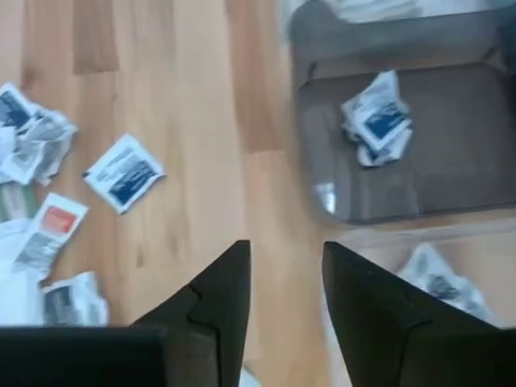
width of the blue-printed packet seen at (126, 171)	4.8 cm
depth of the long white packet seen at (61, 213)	25.8 cm
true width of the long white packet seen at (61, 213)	2.9 cm
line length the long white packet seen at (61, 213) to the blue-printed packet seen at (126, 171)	5.6 cm
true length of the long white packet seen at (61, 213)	5.6 cm
